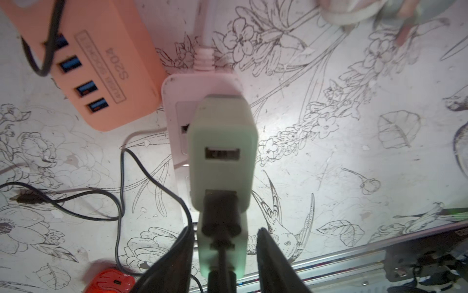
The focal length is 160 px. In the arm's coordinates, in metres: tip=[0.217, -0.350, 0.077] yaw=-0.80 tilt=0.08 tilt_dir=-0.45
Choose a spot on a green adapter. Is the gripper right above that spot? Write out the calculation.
Green adapter: pixel (222, 132)
Where the gripper would land: (226, 236)
Error right in the picture: about -0.002 m
Error up in the picture: about 0.066 m
Picture right, in the arm's axes = (cos(yaw), sin(yaw)) = (cos(-0.80), sin(-0.80)) = (0.697, -0.717)
Picture up, in the arm's axes = (-sin(yaw), cos(yaw)) = (0.717, 0.697)
Move = error right * picture right + error up * picture up = -0.002 * (0.697, -0.717) + 0.066 * (0.717, 0.697) = (0.046, 0.047) m
Goal = tip + move = (0.217, -0.350) + (0.046, 0.047) = (0.263, -0.303) m
Length of the move = sqrt(0.046^2 + 0.047^2) = 0.066 m
Lined up (within 0.02 m)? 0.066 >= 0.02, so no
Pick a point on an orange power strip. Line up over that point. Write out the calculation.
Orange power strip: pixel (83, 57)
Where the gripper would land: (226, 236)
Error right in the picture: about -0.071 m
Error up in the picture: about 0.088 m
Picture right, in the arm's axes = (cos(yaw), sin(yaw)) = (cos(-0.80), sin(-0.80)) = (0.697, -0.717)
Picture up, in the arm's axes = (-sin(yaw), cos(yaw)) = (0.717, 0.697)
Move = error right * picture right + error up * picture up = -0.071 * (0.697, -0.717) + 0.088 * (0.717, 0.697) = (0.014, 0.112) m
Goal = tip + move = (0.217, -0.350) + (0.014, 0.112) = (0.231, -0.238) m
Length of the move = sqrt(0.014^2 + 0.112^2) = 0.113 m
Lined up before the move (within 0.02 m)? 0.113 >= 0.02, so no
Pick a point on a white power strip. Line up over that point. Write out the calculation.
White power strip: pixel (202, 86)
Where the gripper would land: (226, 236)
Error right in the picture: about -0.010 m
Error up in the picture: about 0.074 m
Picture right, in the arm's axes = (cos(yaw), sin(yaw)) = (cos(-0.80), sin(-0.80)) = (0.697, -0.717)
Picture up, in the arm's axes = (-sin(yaw), cos(yaw)) = (0.717, 0.697)
Move = error right * picture right + error up * picture up = -0.010 * (0.697, -0.717) + 0.074 * (0.717, 0.697) = (0.046, 0.059) m
Goal = tip + move = (0.217, -0.350) + (0.046, 0.059) = (0.263, -0.291) m
Length of the move = sqrt(0.046^2 + 0.059^2) = 0.075 m
Lined up before the move (within 0.02 m)? 0.075 >= 0.02, so no
